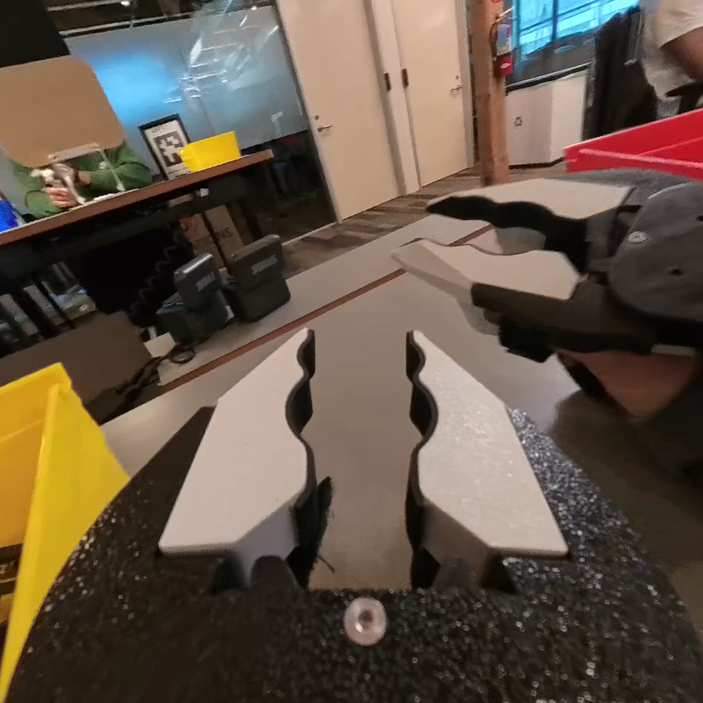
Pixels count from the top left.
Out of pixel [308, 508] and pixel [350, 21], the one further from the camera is pixel [350, 21].
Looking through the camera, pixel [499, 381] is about twenty-six centimetres away.
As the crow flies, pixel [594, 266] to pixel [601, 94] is two hundred six centimetres.
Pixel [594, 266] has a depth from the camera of fifteen centimetres.
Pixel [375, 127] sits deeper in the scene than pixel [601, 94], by two hundred fifty-two centimetres.
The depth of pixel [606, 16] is three hundred eighty-four centimetres.
